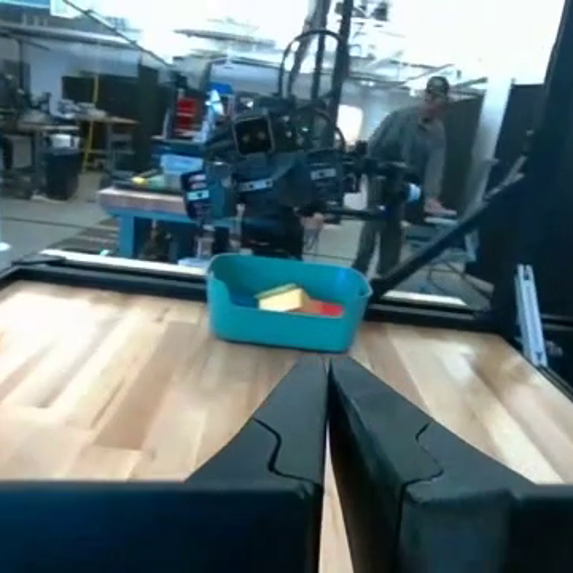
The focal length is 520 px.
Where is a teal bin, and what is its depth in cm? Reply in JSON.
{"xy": [244, 276], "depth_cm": 72.5}
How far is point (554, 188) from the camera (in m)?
0.71
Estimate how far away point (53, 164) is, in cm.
473.4
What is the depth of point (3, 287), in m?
0.72
